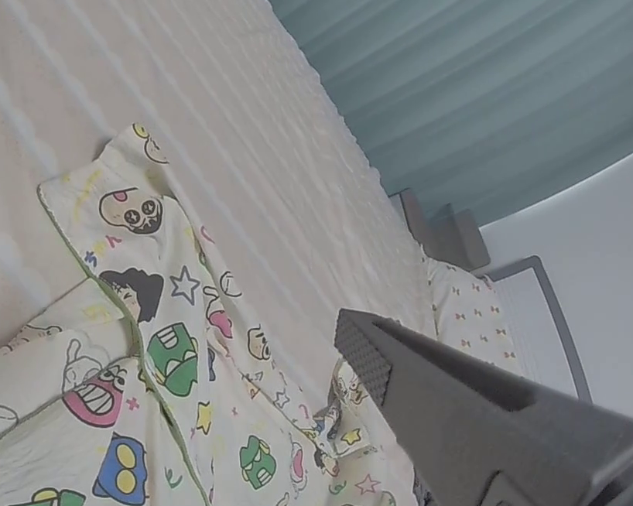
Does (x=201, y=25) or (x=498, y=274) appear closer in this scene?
(x=201, y=25)

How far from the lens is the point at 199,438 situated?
11.35 inches

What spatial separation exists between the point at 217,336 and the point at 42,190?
193mm

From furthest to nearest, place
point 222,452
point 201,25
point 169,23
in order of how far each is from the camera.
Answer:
point 201,25 > point 169,23 > point 222,452

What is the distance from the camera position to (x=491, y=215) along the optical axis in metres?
2.12

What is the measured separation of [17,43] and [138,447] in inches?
12.17

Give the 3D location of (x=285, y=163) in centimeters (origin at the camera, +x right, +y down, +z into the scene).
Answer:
(-4.6, -14.4, 66.4)

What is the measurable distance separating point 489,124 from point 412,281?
2.616 feet

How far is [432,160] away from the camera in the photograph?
179.8cm

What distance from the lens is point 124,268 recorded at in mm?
270

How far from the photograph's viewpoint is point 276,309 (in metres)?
0.49

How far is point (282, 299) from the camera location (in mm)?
510

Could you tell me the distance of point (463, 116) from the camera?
1643 mm

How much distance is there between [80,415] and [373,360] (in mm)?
197

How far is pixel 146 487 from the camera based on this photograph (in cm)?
23.6

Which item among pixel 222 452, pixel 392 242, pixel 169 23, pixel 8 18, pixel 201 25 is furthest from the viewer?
pixel 392 242

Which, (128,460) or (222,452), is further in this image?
(222,452)

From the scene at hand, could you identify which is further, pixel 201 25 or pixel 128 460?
pixel 201 25

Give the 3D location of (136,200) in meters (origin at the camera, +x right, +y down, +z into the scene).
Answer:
(-0.140, -0.038, 0.298)

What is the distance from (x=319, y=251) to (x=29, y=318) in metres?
0.50

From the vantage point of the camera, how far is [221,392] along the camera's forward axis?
358 mm

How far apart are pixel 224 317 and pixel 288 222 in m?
0.27

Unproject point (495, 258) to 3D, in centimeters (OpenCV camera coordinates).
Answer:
(82.1, 5.8, 194.9)
